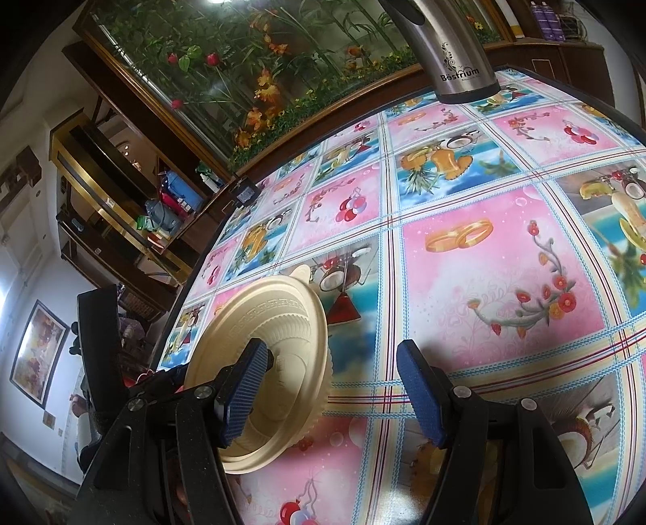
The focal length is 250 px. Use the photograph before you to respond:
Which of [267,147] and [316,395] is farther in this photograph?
[267,147]

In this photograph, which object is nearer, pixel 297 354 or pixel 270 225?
pixel 297 354

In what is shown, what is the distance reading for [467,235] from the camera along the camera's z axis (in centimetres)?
15.8

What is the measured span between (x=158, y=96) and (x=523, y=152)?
176.4 centimetres

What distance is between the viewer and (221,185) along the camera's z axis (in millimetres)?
1436

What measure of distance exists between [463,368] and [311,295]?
0.324 feet

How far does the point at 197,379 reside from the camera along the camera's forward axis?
0.178 meters

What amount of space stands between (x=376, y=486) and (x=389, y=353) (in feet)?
0.267

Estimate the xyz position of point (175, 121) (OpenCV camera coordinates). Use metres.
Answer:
(-0.931, -0.940, 1.057)

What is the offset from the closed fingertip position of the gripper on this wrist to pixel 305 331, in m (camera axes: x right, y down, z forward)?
(-0.021, 0.006, 0.064)

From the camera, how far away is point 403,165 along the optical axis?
26.5 centimetres

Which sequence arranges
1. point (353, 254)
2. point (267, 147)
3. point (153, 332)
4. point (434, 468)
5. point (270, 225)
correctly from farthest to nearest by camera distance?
point (153, 332) > point (267, 147) > point (270, 225) > point (353, 254) > point (434, 468)

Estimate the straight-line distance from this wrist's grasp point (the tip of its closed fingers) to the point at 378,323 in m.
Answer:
0.046

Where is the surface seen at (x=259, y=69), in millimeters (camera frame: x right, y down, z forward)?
(-357, -1053, 885)

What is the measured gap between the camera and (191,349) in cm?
31.2

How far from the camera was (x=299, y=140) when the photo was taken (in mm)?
1139

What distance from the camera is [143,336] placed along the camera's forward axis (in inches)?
112.47

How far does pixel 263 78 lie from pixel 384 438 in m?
1.393

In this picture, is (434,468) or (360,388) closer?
(434,468)

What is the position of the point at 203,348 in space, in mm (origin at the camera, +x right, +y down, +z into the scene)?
(-113, 63, 195)

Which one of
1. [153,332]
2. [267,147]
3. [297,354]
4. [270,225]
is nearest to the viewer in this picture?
[297,354]

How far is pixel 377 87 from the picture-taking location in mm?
865

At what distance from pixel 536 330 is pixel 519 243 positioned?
0.203 feet

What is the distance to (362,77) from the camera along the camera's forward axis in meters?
0.891

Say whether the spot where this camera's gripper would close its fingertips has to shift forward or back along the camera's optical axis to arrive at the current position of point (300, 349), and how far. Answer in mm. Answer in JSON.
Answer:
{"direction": "forward", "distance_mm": 61}

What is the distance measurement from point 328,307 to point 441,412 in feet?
0.459

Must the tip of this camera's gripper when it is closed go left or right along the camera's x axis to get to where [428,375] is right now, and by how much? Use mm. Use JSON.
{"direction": "right", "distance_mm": 36}
